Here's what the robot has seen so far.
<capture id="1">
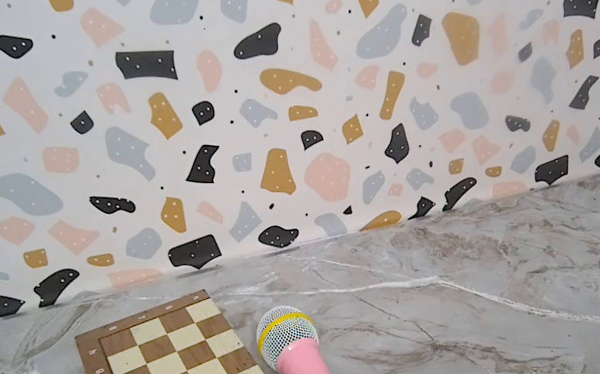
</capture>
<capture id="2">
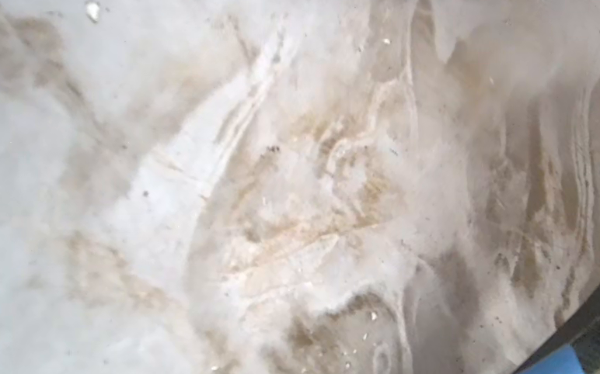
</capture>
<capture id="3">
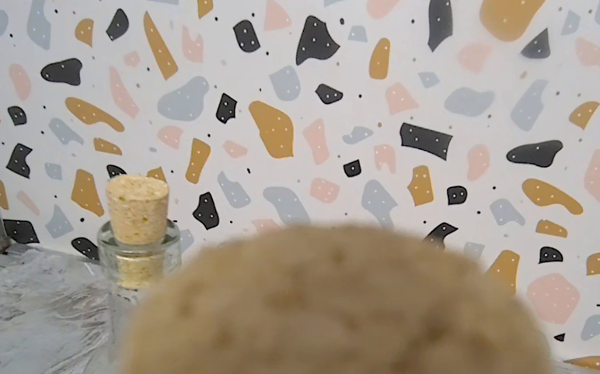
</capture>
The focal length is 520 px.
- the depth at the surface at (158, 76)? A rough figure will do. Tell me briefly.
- 584 mm, roughly.
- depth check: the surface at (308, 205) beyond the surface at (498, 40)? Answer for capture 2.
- Nope.
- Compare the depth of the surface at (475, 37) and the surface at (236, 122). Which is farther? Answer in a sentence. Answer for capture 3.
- I'd go with the surface at (236, 122).
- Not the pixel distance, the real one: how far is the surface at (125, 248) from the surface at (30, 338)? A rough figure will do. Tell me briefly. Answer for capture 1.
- Around 127 mm, point to point.
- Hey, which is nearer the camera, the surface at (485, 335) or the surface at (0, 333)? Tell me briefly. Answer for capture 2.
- the surface at (0, 333)
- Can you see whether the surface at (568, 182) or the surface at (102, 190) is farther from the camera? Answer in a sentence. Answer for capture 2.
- The farther one is the surface at (568, 182).
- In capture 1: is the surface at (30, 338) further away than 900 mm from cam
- Nope.
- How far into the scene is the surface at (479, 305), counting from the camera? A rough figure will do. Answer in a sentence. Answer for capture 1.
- Its depth is about 490 mm.
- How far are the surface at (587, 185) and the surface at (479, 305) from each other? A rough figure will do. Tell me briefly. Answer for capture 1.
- Approximately 310 mm.
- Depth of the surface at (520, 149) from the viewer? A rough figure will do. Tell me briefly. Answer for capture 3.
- Close to 524 mm.
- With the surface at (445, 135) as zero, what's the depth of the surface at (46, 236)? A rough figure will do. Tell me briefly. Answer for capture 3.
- by 150 mm
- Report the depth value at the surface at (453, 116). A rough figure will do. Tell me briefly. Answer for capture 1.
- Maybe 647 mm.
